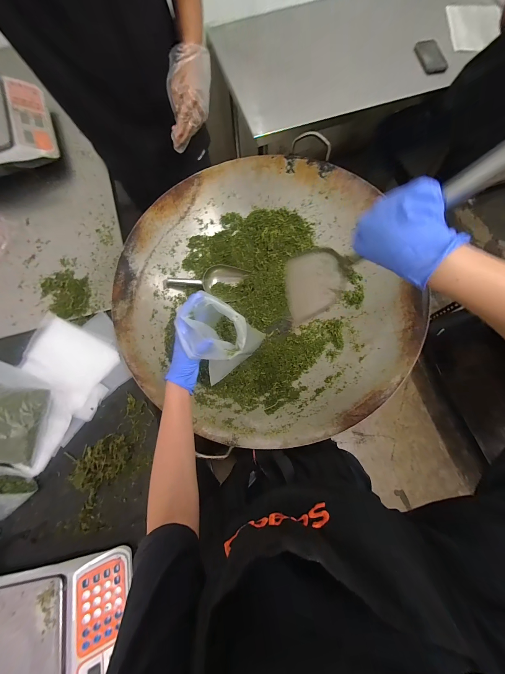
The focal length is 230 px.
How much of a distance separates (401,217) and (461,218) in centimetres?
214.3

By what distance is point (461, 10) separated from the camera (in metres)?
0.937

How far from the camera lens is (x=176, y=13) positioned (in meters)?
0.540

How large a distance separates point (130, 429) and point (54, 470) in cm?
19.0

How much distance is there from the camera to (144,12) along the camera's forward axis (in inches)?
20.42

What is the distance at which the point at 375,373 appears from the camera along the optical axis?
22.97 inches

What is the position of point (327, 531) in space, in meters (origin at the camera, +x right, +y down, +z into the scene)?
(0.070, 0.180, 0.217)

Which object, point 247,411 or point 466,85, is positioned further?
point 466,85

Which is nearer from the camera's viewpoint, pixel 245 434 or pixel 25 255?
pixel 245 434

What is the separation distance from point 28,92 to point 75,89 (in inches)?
15.82

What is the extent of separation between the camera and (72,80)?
22.21 inches

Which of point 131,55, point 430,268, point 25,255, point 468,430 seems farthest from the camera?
point 468,430

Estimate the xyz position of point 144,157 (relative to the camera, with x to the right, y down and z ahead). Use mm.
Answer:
(-352, -582, 761)

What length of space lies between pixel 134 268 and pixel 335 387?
656 millimetres

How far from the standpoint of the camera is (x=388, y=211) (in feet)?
0.859

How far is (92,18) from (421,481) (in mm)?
2079

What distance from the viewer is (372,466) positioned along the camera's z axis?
1.306 meters

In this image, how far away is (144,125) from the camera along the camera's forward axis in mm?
690

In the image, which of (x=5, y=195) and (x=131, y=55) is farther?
(x=5, y=195)

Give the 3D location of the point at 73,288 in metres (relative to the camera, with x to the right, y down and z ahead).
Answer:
(-0.507, -0.138, 0.664)

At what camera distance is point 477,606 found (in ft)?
0.484

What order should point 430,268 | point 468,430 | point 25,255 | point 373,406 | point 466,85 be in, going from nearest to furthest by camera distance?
point 430,268, point 373,406, point 25,255, point 466,85, point 468,430

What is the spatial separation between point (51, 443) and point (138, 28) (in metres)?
0.981
